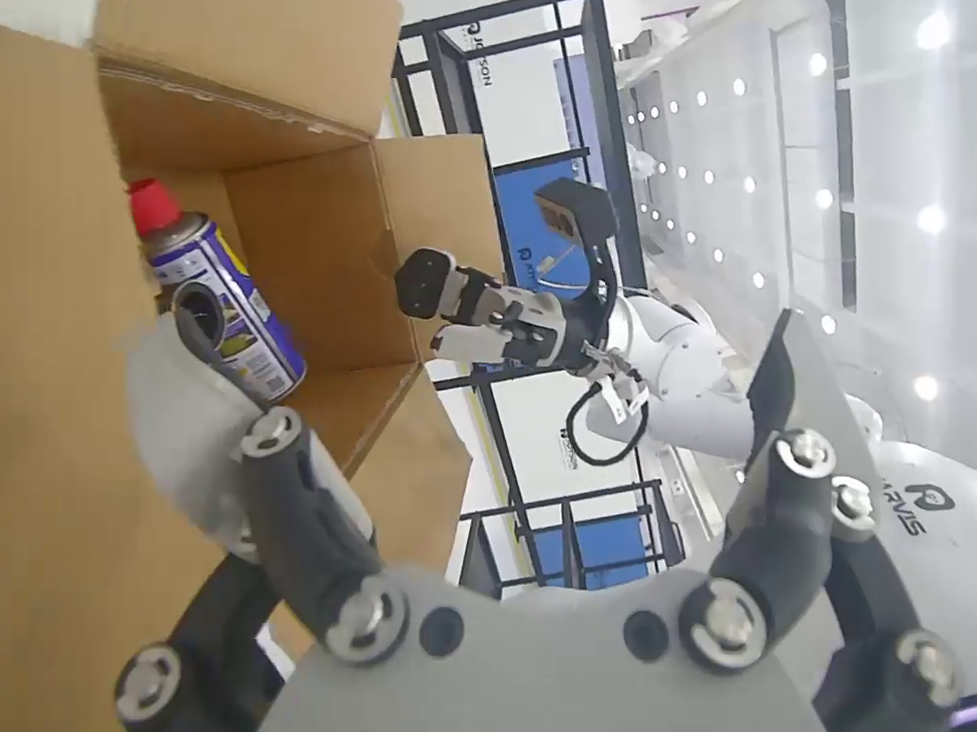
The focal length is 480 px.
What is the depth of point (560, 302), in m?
0.386
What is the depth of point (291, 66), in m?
0.271
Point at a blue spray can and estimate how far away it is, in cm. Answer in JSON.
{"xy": [196, 265], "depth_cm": 30.2}
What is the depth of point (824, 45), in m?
4.645
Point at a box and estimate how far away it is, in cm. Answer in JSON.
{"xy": [232, 71], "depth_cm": 22.5}
